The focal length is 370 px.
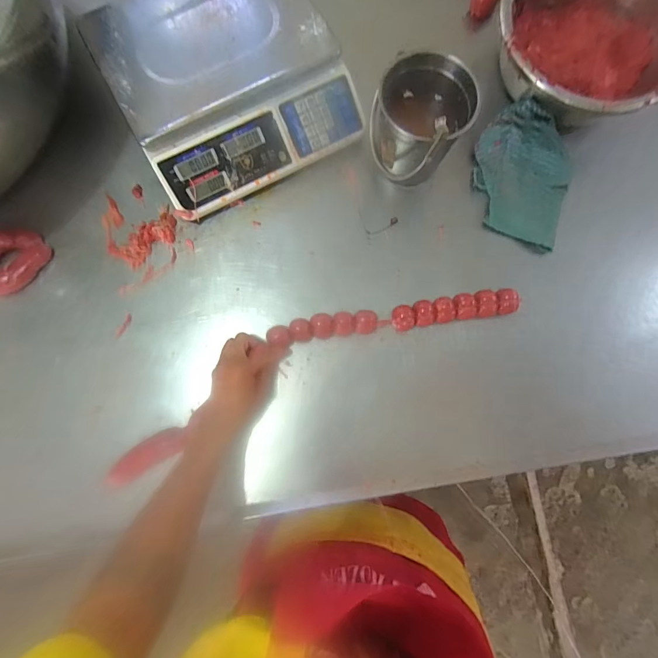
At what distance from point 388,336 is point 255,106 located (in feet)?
1.274

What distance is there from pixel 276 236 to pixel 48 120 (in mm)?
401

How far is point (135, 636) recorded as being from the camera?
319 millimetres

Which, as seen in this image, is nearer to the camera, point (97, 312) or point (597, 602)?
point (97, 312)

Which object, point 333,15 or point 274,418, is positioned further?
point 333,15

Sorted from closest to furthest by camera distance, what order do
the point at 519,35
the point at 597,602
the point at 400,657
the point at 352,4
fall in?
the point at 400,657, the point at 519,35, the point at 352,4, the point at 597,602

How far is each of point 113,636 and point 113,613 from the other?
0.053 feet

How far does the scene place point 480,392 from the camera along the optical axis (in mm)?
588

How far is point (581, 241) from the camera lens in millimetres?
625

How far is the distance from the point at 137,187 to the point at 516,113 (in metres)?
0.619

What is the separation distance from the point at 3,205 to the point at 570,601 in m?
1.911

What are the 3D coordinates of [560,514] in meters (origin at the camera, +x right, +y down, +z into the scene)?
(0.825, 0.661, 1.328)

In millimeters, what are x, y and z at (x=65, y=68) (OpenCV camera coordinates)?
(-411, -407, 582)

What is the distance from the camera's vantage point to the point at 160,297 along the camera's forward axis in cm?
58.2

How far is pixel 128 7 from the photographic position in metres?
0.539

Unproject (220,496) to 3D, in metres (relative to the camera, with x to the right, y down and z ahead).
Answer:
(-0.151, 0.231, 0.515)

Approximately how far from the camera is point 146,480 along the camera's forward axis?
0.523m

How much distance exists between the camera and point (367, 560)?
0.434 metres

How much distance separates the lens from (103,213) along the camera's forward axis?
601mm

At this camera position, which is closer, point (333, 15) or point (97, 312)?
point (97, 312)

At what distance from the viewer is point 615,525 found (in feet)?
4.402

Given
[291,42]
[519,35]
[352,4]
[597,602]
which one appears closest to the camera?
[291,42]

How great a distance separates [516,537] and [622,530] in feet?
1.324
